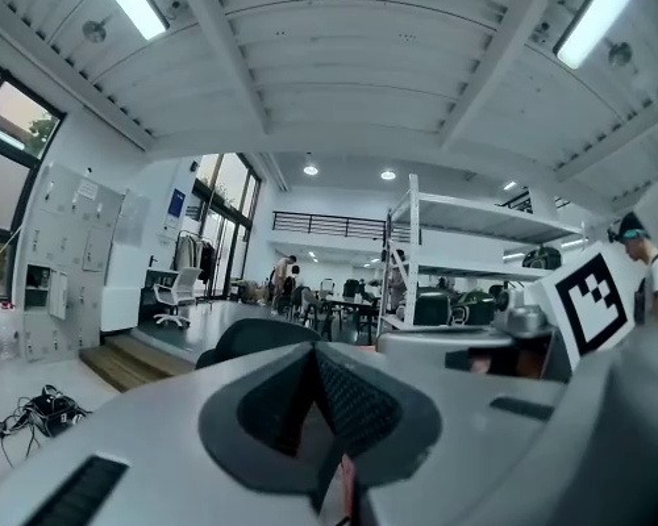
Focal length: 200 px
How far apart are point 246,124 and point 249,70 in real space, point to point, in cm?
74 centimeters
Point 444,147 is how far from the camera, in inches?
70 inches
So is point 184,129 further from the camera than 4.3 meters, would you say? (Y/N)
N
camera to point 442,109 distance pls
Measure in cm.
147 centimeters
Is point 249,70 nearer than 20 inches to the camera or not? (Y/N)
N
